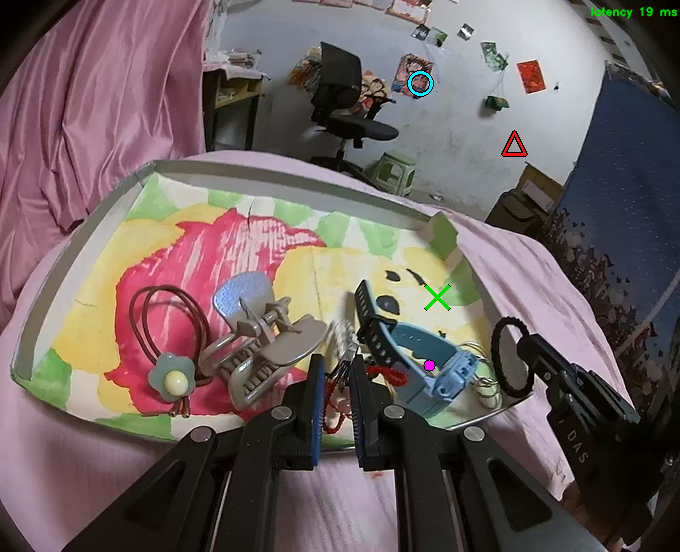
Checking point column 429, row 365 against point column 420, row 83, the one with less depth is point column 429, row 365.
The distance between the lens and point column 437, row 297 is 246 millimeters.
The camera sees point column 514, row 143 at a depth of 1705 millimeters.
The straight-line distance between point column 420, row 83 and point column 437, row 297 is 2029 millimeters.
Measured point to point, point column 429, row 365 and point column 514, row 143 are 2657 millimeters apart.
